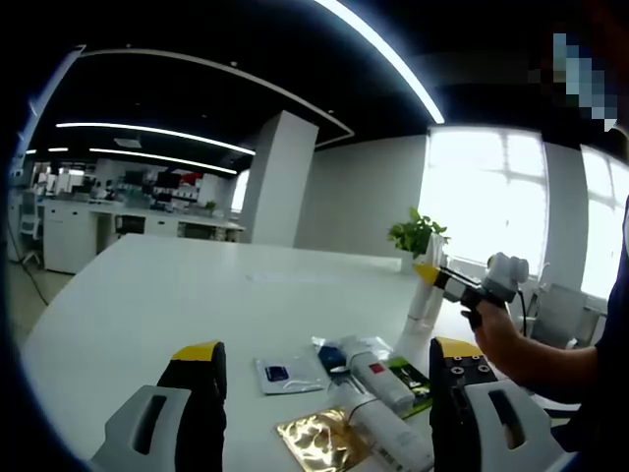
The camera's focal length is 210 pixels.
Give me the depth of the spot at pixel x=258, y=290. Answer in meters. 0.4m
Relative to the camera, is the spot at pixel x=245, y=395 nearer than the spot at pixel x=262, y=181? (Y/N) Y
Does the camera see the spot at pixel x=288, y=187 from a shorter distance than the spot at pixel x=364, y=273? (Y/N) N
